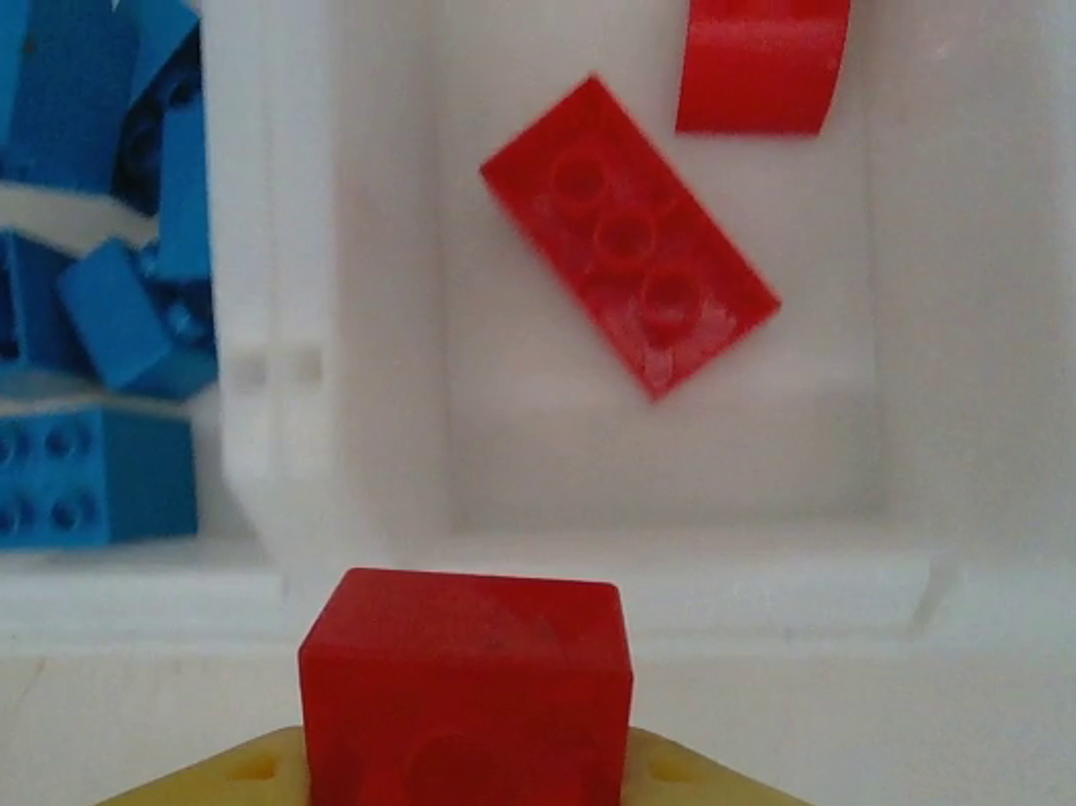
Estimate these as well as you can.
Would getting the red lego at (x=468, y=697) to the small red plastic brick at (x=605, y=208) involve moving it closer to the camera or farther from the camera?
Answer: farther
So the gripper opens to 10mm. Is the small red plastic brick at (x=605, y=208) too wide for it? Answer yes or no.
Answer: yes
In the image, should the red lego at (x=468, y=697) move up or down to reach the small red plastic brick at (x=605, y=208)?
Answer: up
